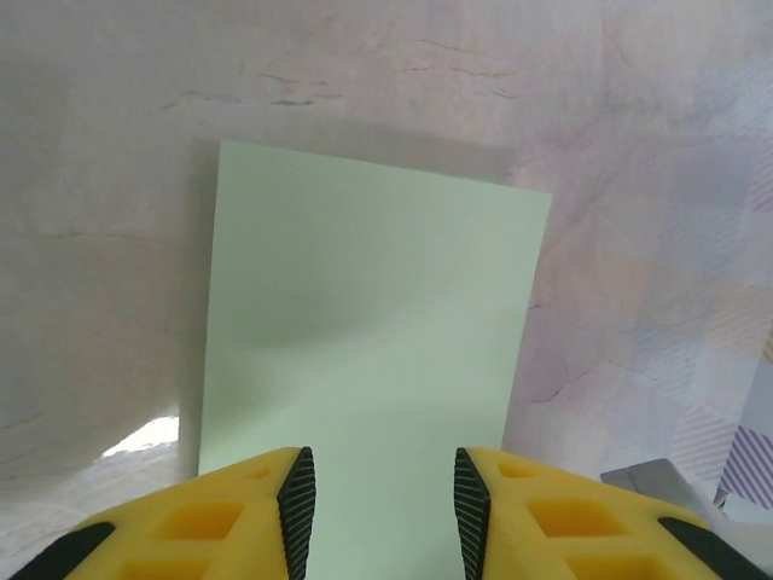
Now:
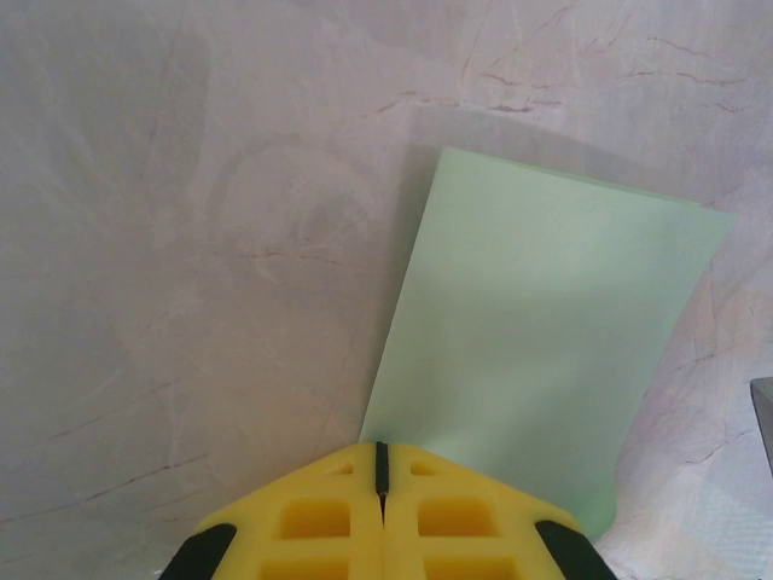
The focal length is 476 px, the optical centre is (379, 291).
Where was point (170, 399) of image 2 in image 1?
out of view
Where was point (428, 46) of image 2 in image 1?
[201, 53]
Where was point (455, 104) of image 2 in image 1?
[237, 100]
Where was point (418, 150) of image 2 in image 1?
[207, 140]
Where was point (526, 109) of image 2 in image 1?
[307, 102]
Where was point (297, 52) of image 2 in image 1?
[72, 62]
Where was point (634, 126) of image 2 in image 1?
[418, 112]
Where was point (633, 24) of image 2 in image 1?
[399, 29]
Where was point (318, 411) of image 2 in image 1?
[147, 370]
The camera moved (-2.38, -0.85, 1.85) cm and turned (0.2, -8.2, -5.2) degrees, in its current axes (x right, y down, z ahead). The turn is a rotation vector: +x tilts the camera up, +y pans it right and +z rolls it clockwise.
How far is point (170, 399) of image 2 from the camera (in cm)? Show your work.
Match in image 1: out of view, so can't triangulate
Estimated depth ~ 7.0 cm
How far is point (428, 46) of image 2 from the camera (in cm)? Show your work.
Match in image 1: (201, 53)
Lens distortion: small
Without the rotation = (201, 53) rotated by (-0.2, 8.2, 5.2) degrees = (296, 53)
Parallax in x = 296 - 428 = -132 px
Pixels from centre = 296 - 379 = -83 px
Depth = (focal length * move right - pixels from centre * move ahead) / parallax = (476 * (-2.38) - (-83) * 1.85) / (-132) = (-1132.88 - (-153.55)) / (-132) = -979.33 / (-132) = 7.4 cm
